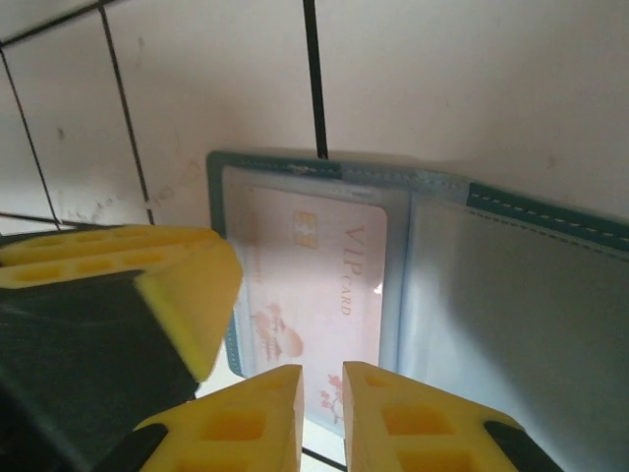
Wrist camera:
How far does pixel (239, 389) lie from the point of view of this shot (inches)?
3.0
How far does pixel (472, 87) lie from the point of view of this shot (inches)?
3.8
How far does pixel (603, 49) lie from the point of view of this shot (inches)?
3.2
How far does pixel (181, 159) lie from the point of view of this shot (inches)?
6.4
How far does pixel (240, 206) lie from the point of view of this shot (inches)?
5.8
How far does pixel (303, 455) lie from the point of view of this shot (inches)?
7.2
